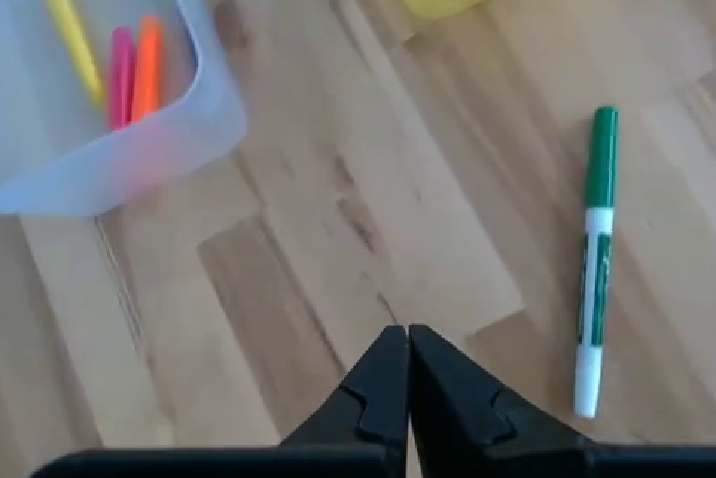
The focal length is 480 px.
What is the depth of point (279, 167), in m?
0.246
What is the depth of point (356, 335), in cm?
23.0
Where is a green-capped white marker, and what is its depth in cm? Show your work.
Pixel: (602, 169)
Edges: (587, 417), (605, 108)
Apparent span = √((605 - 587)² + (417 - 108)²) = 310 px
Real span ≈ 13.5 cm
Depth = focal length × real span / apparent span = 480 × 13.5 / 310 = 20.9 cm
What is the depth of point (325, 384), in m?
0.230
